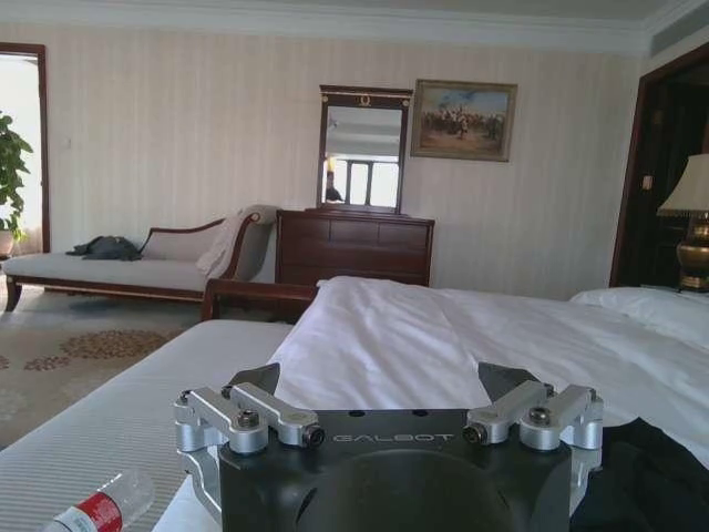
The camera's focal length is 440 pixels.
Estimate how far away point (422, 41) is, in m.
3.465
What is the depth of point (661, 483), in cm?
36.0
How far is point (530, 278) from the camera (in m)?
3.674
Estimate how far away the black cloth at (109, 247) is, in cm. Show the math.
True span ≈ 49.4 cm
Endpoints: (75, 246), (138, 249)
Apparent span = √((138 - 75)² + (249 - 246)²) = 63 px
Distance from the camera = focal length · true span / apparent span = 440 · 49.4 / 63 = 345.0 cm
